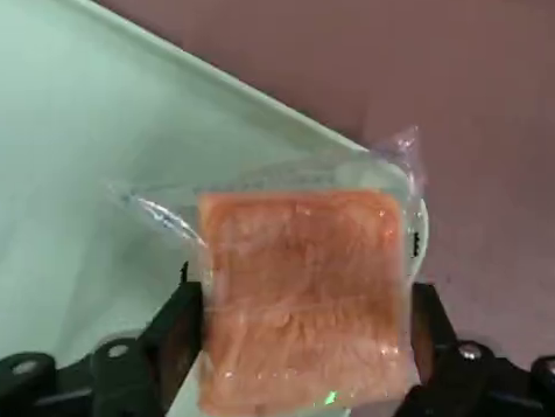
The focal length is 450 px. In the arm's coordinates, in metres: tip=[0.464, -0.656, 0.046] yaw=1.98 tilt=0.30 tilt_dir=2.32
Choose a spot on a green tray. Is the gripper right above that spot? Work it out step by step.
Green tray: pixel (77, 101)
Going straight down, the gripper lands at: (310, 298)
Error right in the image ~ -0.083 m
Error up in the image ~ 0.070 m
Image right, in the arm's axes = (cos(yaw), sin(yaw)) = (cos(1.98), sin(1.98)) = (-0.398, 0.917)
Image up, in the arm's axes = (-sin(yaw), cos(yaw)) = (-0.917, -0.398)
Move = error right * image right + error up * image up = -0.083 * (-0.398, 0.917) + 0.070 * (-0.917, -0.398) = (-0.031, -0.104) m
New position = tip + move = (0.464, -0.656) + (-0.031, -0.104) = (0.433, -0.760) m
Length of the move = sqrt((-0.031)**2 + (-0.104)**2) = 0.109 m
Lined up (within 0.02 m)? 0.109 >= 0.02, so no
